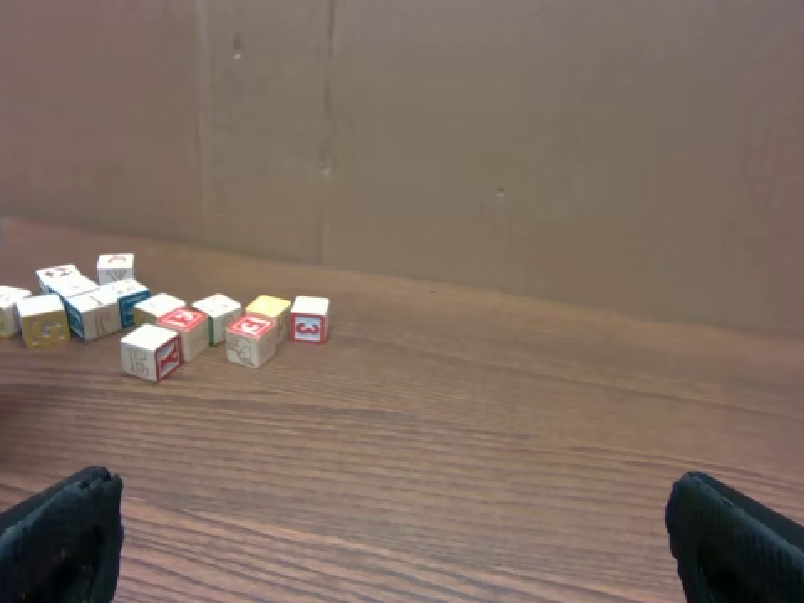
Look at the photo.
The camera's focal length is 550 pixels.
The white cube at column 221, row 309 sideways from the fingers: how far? 160 millimeters to the left to line up with the white cube at column 221, row 309.
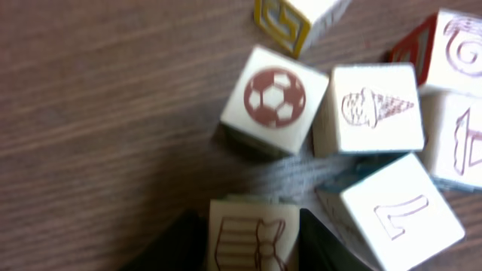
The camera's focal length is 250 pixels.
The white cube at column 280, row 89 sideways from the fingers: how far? 14 millimeters to the right to line up with the white cube at column 280, row 89.
